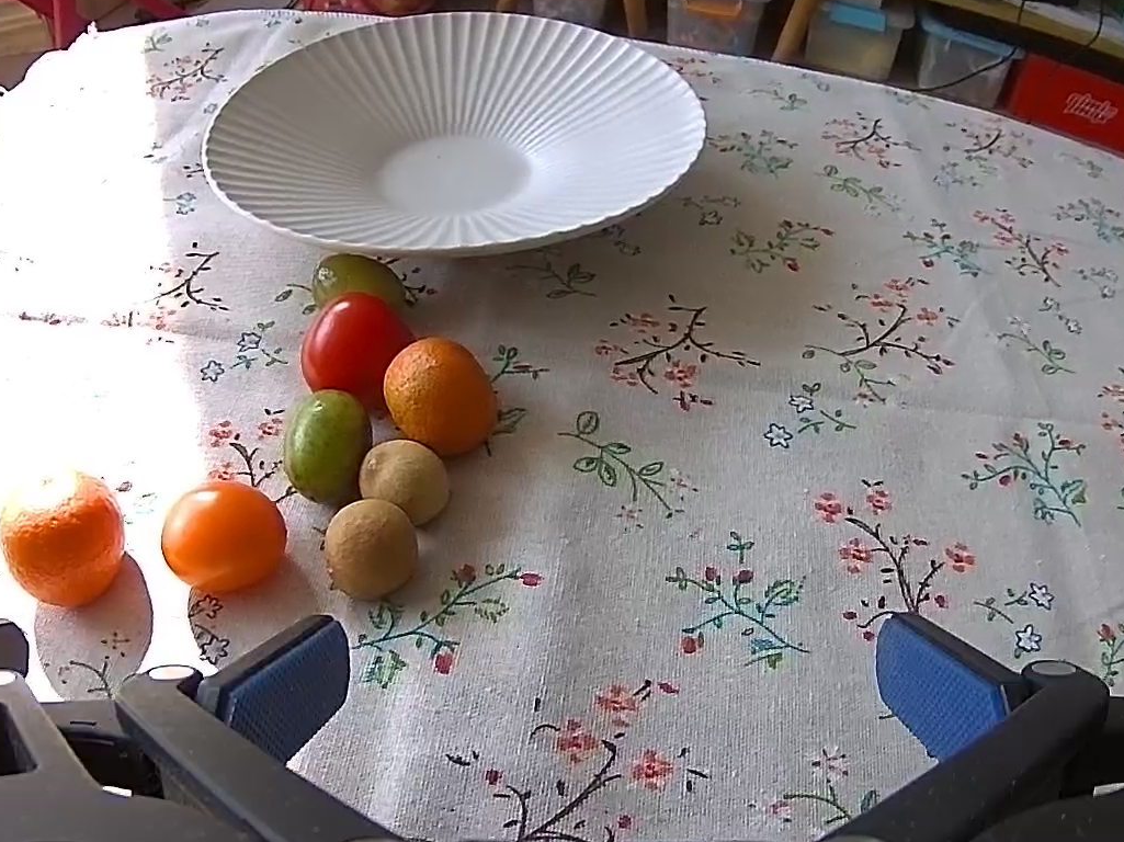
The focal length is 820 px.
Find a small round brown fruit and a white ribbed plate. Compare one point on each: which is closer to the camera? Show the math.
Small round brown fruit: pixel (372, 544), depth ~ 20.6 cm
White ribbed plate: pixel (444, 133), depth ~ 36.8 cm
Compare the depths: 20.6 < 36.8
Closer: small round brown fruit
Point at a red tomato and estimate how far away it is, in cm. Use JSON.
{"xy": [225, 534], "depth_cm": 20.3}
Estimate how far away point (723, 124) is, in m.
0.408
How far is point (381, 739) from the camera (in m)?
0.189
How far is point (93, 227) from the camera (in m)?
0.320
